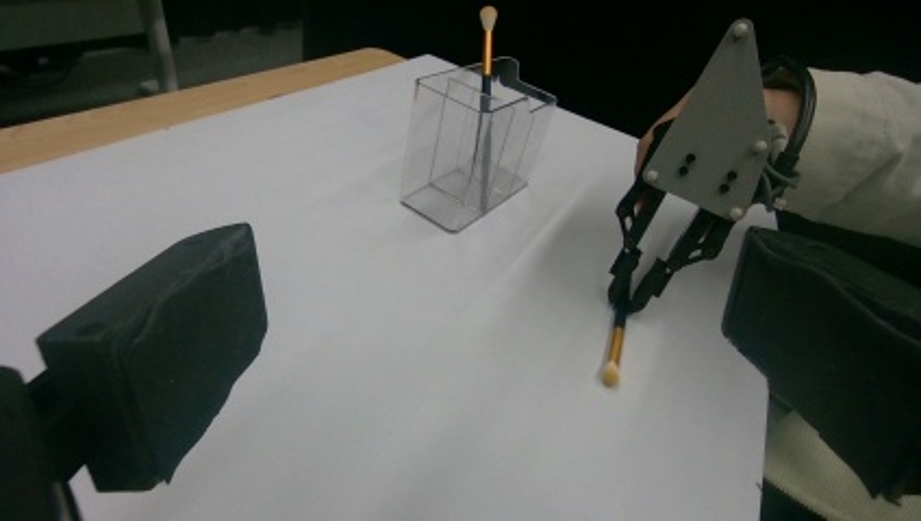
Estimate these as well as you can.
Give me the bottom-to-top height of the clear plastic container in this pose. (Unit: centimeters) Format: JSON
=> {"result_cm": 10}
